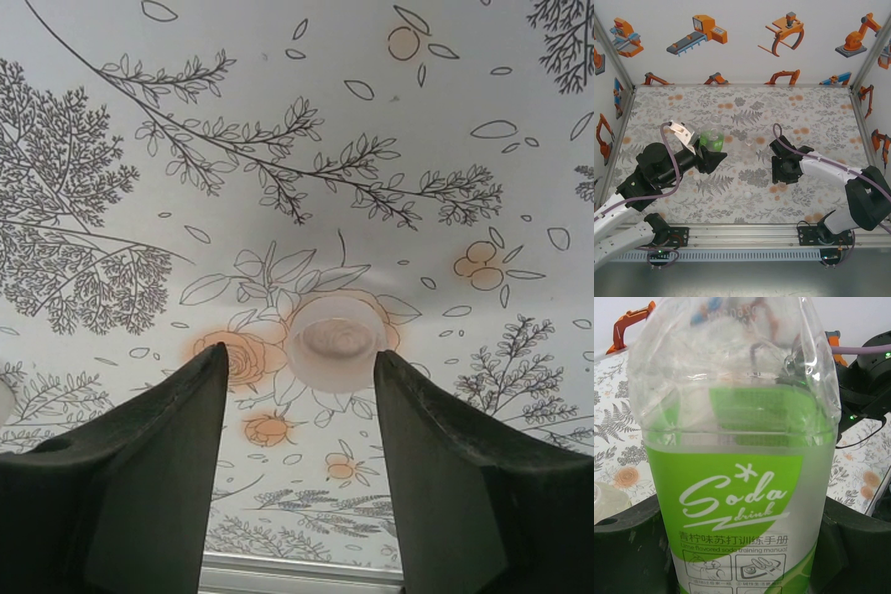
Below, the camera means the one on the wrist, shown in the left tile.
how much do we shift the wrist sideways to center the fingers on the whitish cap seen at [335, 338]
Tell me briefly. Roughly 1.2 centimeters to the right for the whitish cap seen at [335, 338].
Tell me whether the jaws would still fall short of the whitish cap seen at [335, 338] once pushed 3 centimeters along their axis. No
